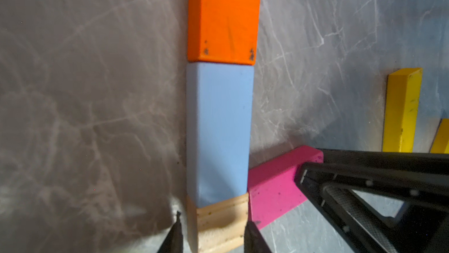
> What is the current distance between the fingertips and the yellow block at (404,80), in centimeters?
approx 20.0 cm
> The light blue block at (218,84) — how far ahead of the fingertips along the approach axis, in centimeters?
Looks like 1.8 cm.
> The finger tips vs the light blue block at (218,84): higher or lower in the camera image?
The finger tips are lower in the camera image.
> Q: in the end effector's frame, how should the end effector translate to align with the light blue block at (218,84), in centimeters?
Roughly 0.1 cm right and 6.4 cm up.
